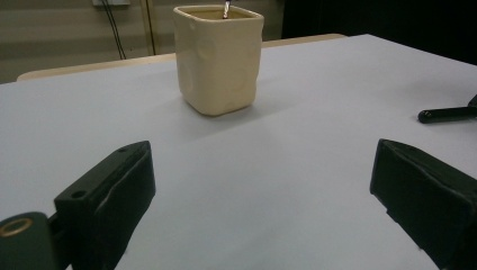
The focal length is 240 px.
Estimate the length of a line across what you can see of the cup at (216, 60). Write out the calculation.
Real size ≈ 9.4 cm
Opposite edges: (177, 60), (259, 60)
Size in pixels = 259 - 177 = 82 px
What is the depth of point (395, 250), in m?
0.171
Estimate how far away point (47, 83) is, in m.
0.340
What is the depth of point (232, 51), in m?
0.251
